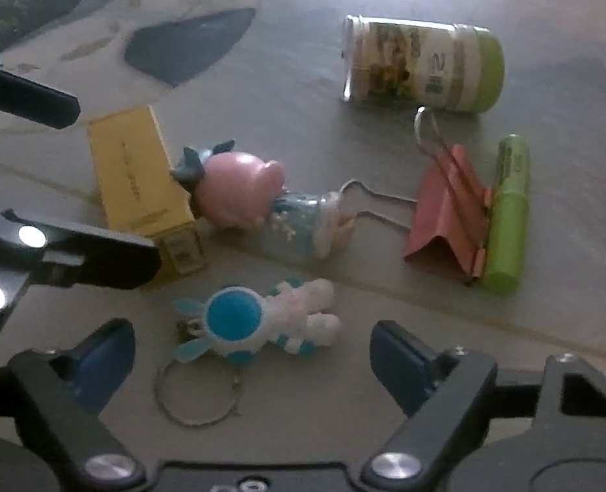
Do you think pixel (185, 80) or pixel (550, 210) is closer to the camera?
pixel (550, 210)

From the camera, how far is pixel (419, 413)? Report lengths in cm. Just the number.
7.3

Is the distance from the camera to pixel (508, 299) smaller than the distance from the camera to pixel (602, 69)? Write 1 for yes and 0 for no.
1

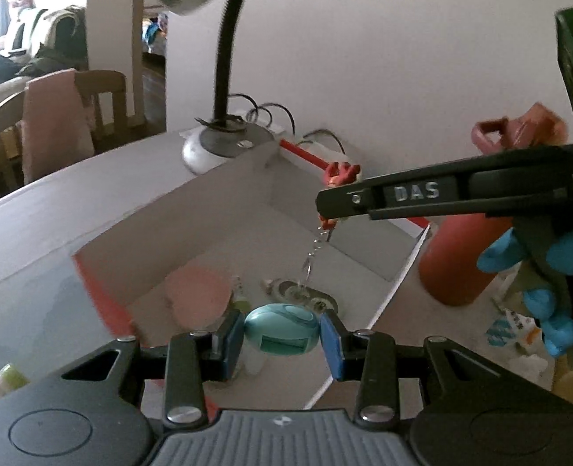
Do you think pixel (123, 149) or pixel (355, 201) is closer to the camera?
pixel (355, 201)

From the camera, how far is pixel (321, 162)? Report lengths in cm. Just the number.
36.5

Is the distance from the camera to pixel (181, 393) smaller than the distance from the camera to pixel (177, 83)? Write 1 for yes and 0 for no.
1

